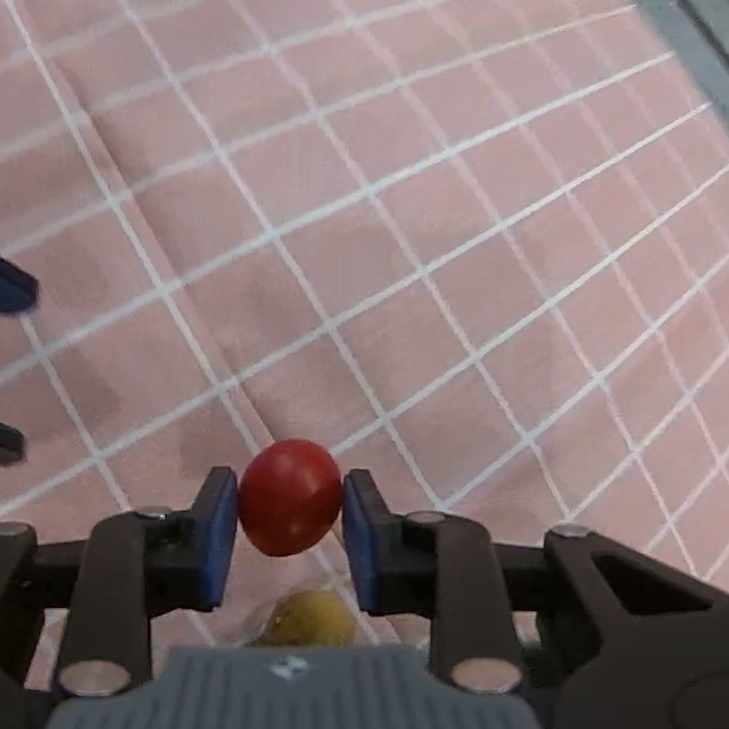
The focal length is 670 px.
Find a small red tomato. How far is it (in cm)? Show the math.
Pixel: (290, 492)
Endpoints: (290, 439), (290, 554)
Size in pixels = 554 - 439 = 115 px
True size ≈ 2.7 cm
Distance from the camera = focal length * true size / size in pixels = 670 * 2.7 / 115 = 15.7 cm
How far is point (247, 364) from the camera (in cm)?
23.0
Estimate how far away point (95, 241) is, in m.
0.229
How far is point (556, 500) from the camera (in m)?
0.244
